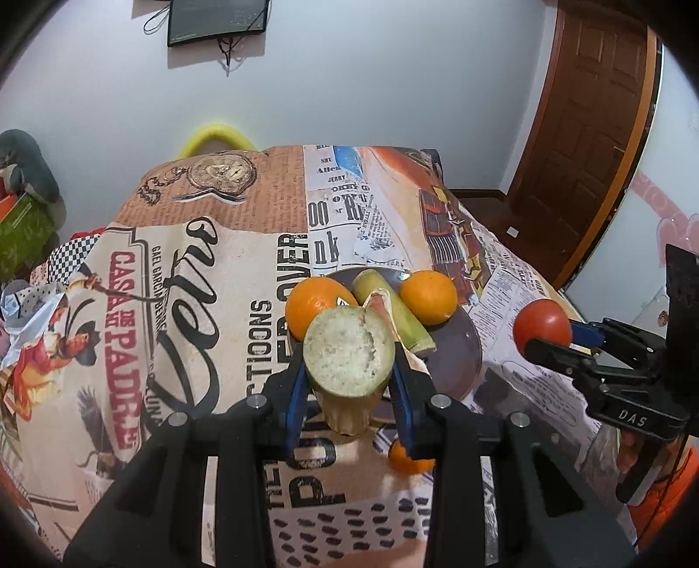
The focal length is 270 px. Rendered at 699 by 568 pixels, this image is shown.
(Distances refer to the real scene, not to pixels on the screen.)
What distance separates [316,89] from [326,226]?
0.989 m

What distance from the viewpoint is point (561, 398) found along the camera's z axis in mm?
223

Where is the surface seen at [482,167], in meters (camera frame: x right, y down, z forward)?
(0.994, -0.859, 1.720)

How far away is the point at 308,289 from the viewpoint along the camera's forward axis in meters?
0.220

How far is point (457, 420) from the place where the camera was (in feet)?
0.218

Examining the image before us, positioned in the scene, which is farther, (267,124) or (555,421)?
(267,124)

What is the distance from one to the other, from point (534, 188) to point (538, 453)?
2.227 metres

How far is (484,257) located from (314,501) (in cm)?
38.9

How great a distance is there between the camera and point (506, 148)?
65.23 inches

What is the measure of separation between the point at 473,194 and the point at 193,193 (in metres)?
2.024

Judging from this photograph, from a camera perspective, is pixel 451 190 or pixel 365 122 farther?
pixel 451 190

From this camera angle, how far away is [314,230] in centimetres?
38.3

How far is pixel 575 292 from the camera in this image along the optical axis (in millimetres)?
1003

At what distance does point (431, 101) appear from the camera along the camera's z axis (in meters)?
1.204

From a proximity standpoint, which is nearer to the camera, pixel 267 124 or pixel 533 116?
pixel 267 124

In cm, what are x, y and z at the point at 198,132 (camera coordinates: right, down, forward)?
(-65.9, -64.4, 89.4)

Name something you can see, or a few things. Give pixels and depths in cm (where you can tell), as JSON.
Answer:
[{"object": "small orange", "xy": [404, 457]}, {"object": "newspaper-print tablecloth", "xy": [197, 271], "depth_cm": 27.1}]

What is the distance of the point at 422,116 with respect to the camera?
49.74 inches
